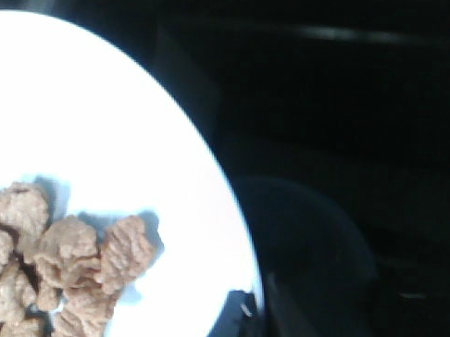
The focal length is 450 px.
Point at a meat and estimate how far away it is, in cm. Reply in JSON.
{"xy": [128, 253], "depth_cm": 14.0}
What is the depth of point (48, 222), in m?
0.154
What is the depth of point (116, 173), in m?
0.141
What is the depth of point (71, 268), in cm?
14.4
